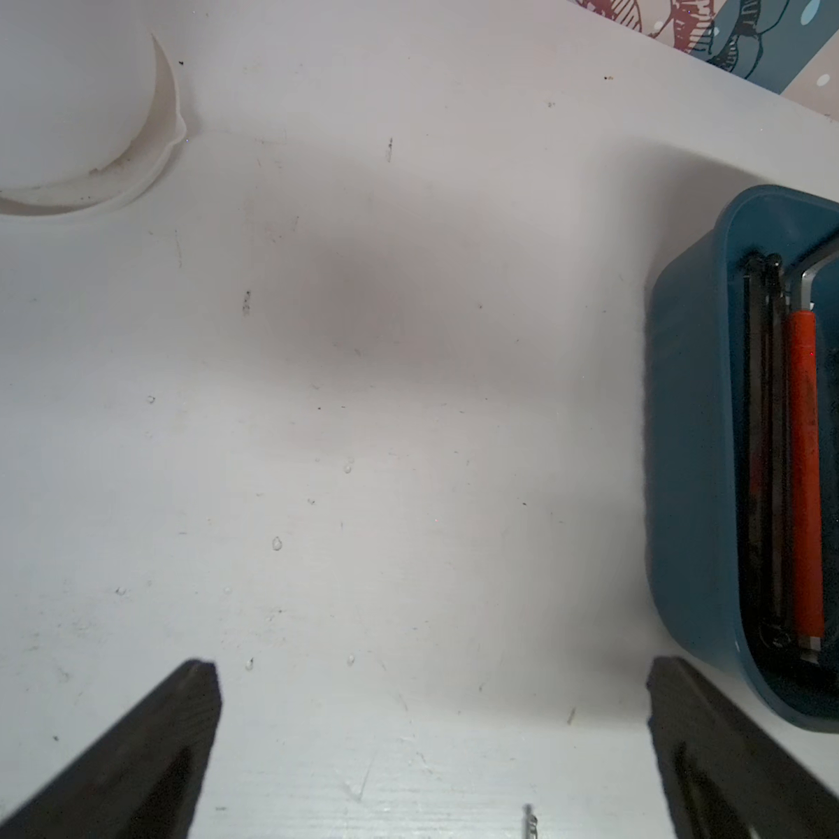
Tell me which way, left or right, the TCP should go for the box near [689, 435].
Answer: To center on the box near [689, 435], the arm must translate right.
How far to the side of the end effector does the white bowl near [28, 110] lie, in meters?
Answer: The left/right gap between the gripper fingers and the white bowl near [28, 110] measures 0.139 meters left.
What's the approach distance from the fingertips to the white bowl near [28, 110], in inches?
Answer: Along where the gripper points, the separation between its tips and the white bowl near [28, 110] is 4.8 inches.
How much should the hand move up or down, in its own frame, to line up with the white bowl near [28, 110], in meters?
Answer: The up/down move of the end effector in its own frame that lines it up with the white bowl near [28, 110] is 0.101 meters up.
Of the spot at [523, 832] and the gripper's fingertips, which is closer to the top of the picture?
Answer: The gripper's fingertips are closer to the top edge than the spot at [523, 832].
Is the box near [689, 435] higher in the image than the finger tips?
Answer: Yes.
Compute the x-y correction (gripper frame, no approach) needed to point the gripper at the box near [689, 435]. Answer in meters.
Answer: In the gripper's own frame, pointing the fingers straight at the box near [689, 435] calls for a shift of 0.127 meters right and 0.029 meters down.
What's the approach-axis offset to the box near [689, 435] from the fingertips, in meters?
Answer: The fingertips would come level with the box near [689, 435] after a forward move of 0.142 meters.
